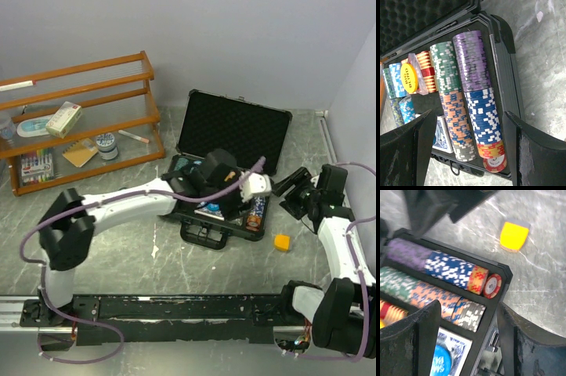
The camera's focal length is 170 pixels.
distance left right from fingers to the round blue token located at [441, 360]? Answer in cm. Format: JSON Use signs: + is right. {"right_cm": -3.7}
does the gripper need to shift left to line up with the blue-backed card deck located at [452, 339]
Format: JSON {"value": true}
